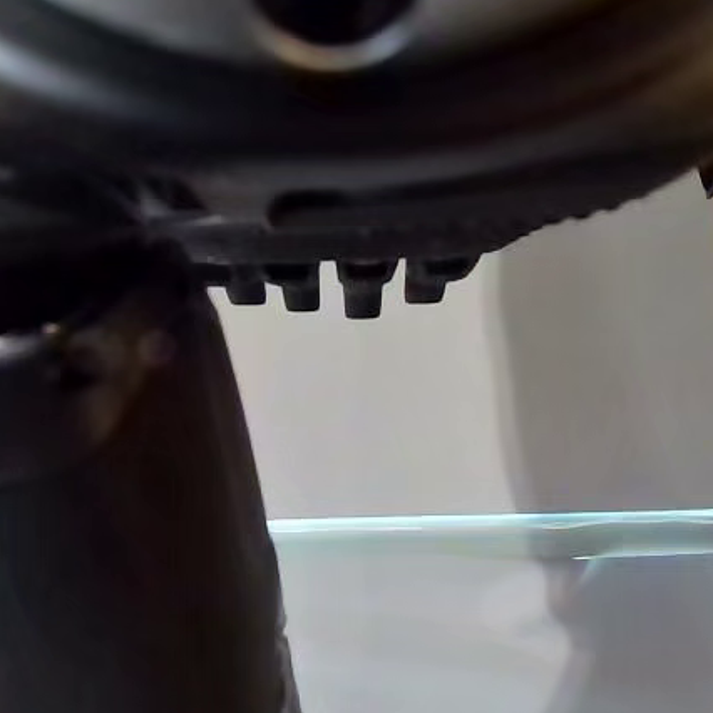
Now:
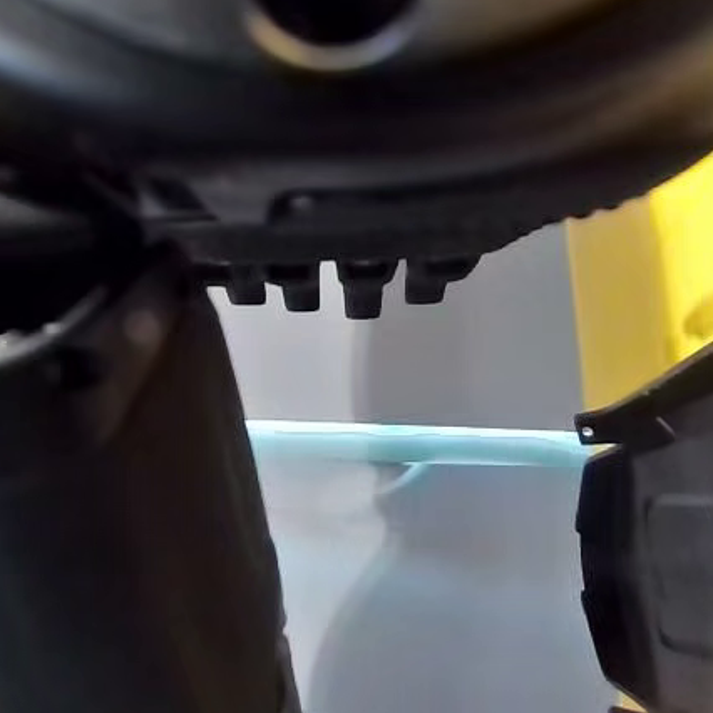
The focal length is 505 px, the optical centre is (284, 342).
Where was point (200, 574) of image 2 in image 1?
on the gripper
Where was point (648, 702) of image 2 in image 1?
out of view
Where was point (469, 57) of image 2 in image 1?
on the gripper
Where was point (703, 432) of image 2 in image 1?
out of view
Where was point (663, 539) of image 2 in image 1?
out of view
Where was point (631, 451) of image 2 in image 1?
out of view
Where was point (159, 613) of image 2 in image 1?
on the gripper
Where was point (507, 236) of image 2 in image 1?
on the gripper
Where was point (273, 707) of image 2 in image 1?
on the gripper
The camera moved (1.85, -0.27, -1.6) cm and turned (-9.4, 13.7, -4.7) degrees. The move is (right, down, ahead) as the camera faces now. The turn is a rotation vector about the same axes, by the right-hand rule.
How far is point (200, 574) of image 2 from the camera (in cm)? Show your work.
In image 1: it moves with the camera, so can't triangulate
Depth by eye ≈ 6.7 cm
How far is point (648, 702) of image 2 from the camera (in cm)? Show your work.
In image 1: out of view, so can't triangulate
Depth by eye ≈ 12.8 cm
